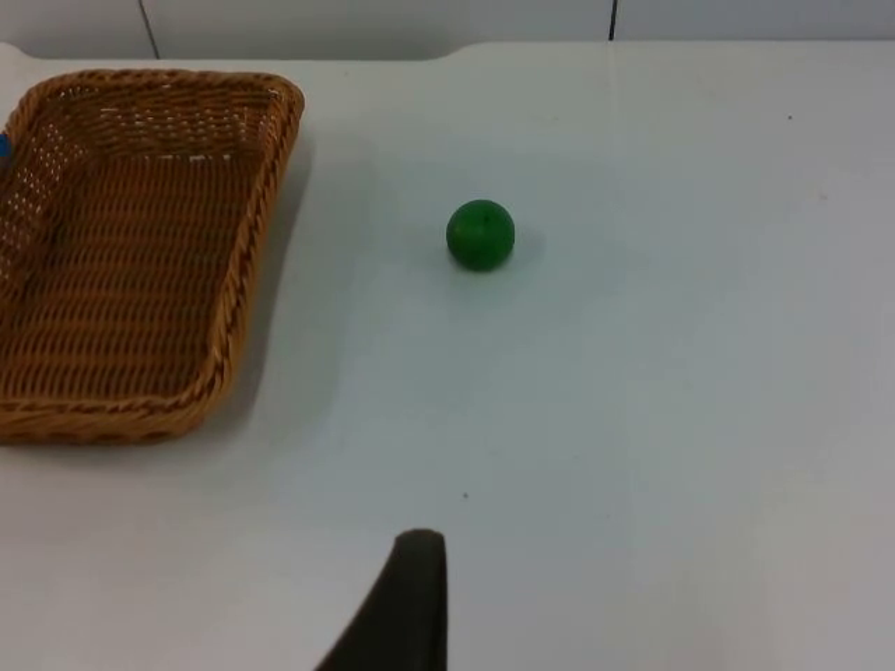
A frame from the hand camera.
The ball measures 4.2 cm across.
